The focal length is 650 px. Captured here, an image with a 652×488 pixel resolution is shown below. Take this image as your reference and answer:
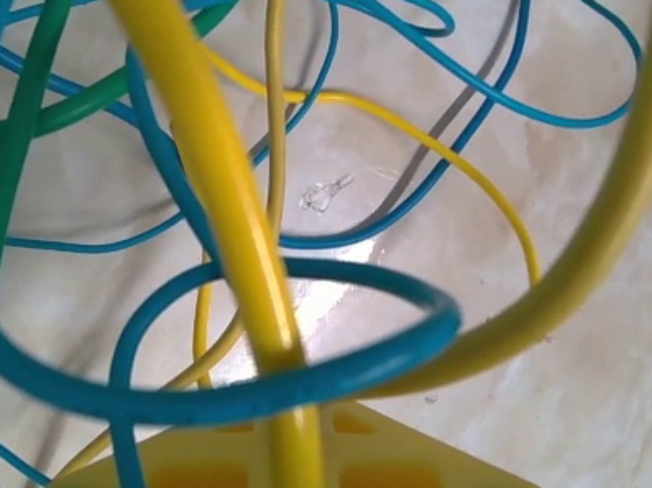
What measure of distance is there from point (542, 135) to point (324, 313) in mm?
91

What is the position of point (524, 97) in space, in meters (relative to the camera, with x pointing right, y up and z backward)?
(0.061, 0.045, -0.198)

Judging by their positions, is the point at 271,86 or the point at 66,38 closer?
the point at 66,38

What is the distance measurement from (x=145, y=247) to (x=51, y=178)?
2.6 cm

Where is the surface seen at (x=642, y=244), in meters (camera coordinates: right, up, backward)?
(0.109, 0.000, -0.230)

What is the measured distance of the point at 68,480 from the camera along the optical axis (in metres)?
0.067

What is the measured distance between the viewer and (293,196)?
165 mm

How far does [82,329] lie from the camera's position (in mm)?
144

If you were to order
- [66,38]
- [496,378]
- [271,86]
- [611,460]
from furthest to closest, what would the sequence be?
1. [611,460]
2. [496,378]
3. [271,86]
4. [66,38]

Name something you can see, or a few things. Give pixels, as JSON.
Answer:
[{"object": "yellow strand", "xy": [209, 153]}]

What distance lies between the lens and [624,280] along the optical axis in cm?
22.7

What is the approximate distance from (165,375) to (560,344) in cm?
12.9

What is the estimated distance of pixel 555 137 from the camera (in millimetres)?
206

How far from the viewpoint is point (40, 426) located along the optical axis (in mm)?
142

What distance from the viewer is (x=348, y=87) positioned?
0.169m

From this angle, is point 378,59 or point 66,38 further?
point 378,59

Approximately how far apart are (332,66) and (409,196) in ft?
0.138

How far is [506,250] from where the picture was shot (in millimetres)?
201
